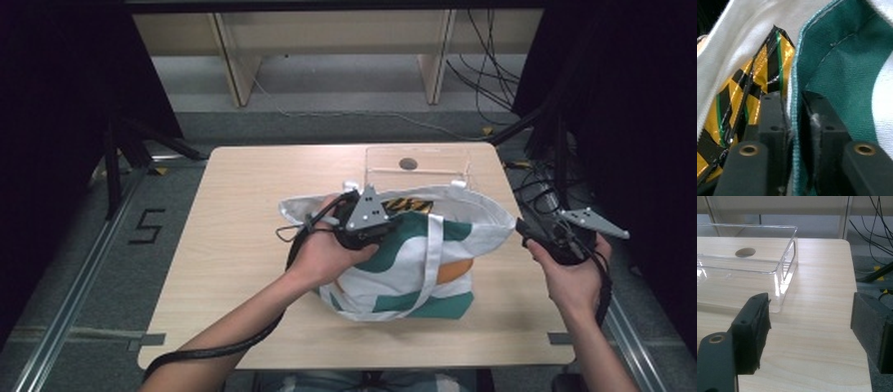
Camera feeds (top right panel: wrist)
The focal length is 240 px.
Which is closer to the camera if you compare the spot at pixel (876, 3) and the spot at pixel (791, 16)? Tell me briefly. The spot at pixel (876, 3) is in front.
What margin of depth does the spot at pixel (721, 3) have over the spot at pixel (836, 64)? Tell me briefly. 1183mm more distance.
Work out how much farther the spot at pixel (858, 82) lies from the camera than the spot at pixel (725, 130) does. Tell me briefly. Roughly 22mm.
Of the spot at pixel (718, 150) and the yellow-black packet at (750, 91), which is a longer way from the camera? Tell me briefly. The yellow-black packet at (750, 91) is farther.
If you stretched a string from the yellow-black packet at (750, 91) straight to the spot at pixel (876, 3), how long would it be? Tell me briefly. Around 92mm, point to point.
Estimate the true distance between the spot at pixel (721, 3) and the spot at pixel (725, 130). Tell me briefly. The distance is about 1380mm.
